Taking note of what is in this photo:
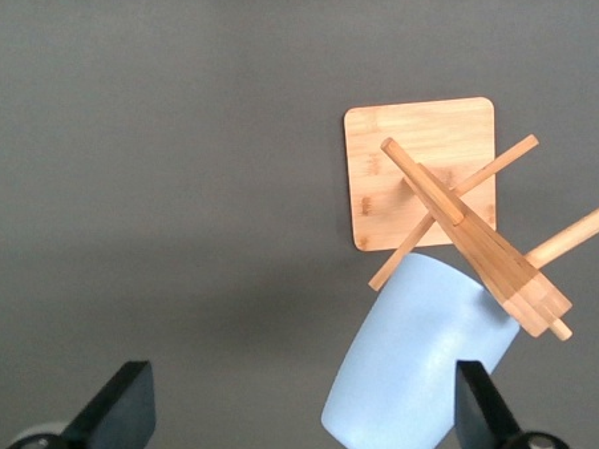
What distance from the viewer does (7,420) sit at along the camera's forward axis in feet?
2.211

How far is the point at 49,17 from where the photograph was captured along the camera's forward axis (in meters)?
0.544

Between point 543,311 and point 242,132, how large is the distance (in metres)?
0.398

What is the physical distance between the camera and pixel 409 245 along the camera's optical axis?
0.445m

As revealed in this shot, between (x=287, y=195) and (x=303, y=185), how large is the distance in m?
0.022

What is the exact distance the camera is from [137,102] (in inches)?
22.18

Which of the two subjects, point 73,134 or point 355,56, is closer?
point 355,56

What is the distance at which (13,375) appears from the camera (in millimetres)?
657

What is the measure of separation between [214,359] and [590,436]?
490mm

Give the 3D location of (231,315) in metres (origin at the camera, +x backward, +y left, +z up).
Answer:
(-0.626, 0.080, -0.108)

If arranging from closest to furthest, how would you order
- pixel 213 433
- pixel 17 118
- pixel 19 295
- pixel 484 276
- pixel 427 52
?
pixel 484 276, pixel 427 52, pixel 17 118, pixel 19 295, pixel 213 433

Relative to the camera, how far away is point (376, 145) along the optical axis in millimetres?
556

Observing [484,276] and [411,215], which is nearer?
[484,276]

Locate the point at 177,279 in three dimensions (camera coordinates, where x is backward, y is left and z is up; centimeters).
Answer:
(-61.6, 14.3, -6.4)

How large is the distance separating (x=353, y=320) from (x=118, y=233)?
0.963 ft

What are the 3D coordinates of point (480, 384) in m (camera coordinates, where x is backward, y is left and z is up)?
(-0.131, -0.046, -0.041)

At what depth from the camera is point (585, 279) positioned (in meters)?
0.597

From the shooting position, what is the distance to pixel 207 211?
1.945 ft

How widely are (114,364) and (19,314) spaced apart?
12.7 cm

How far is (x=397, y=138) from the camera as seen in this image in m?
0.553

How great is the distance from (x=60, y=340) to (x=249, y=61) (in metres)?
0.404

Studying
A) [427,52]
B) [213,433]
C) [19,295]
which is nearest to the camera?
[427,52]

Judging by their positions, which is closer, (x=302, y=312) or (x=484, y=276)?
(x=484, y=276)
